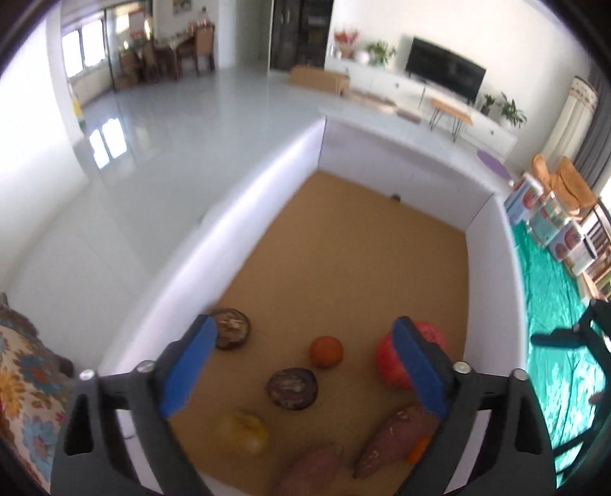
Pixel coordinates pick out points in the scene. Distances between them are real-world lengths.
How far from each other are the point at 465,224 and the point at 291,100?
2.17m

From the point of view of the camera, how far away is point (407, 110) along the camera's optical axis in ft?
6.88

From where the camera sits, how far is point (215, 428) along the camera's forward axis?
0.14 meters

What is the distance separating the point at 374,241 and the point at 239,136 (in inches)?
59.10

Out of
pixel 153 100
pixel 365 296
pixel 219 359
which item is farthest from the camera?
pixel 153 100

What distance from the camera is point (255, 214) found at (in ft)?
0.81

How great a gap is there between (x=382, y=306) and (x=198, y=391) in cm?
21.7

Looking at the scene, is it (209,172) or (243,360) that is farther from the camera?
(209,172)

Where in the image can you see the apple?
(431, 334)

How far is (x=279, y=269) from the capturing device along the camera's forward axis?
27.0 centimetres

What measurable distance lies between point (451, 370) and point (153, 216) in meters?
1.25

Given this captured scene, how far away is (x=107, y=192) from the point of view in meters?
1.07

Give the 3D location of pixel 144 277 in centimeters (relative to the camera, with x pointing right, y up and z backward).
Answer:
(-65.0, -10.2, -81.2)

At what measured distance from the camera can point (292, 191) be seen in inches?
13.20

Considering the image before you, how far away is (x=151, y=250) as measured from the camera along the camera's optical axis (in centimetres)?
88.7

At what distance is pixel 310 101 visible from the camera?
196.0 cm

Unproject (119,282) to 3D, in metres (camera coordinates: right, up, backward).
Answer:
(-0.778, -0.128, -0.776)

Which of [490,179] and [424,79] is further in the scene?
[424,79]
